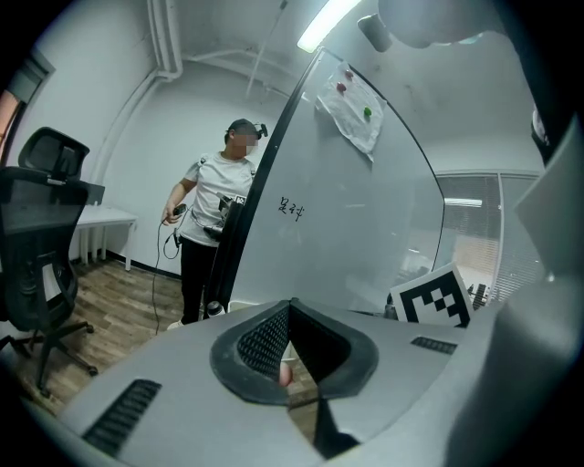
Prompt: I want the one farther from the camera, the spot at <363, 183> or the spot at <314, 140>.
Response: The spot at <363, 183>

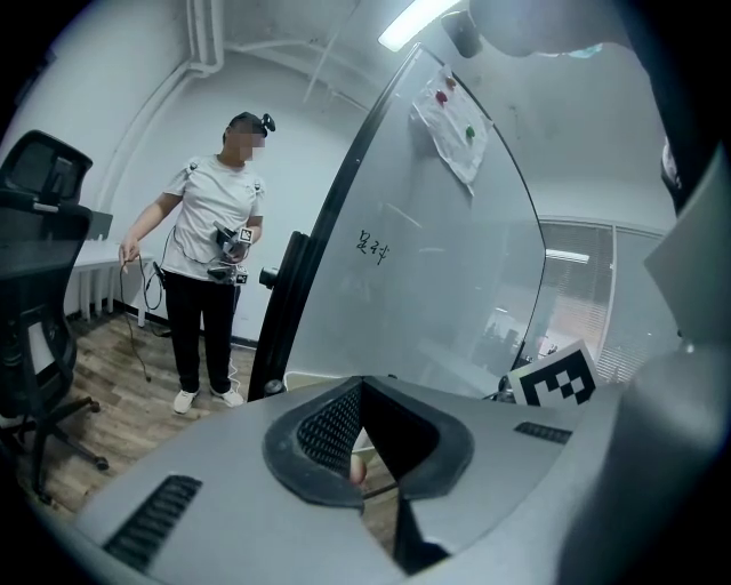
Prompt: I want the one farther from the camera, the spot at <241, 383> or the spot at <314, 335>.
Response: The spot at <241, 383>

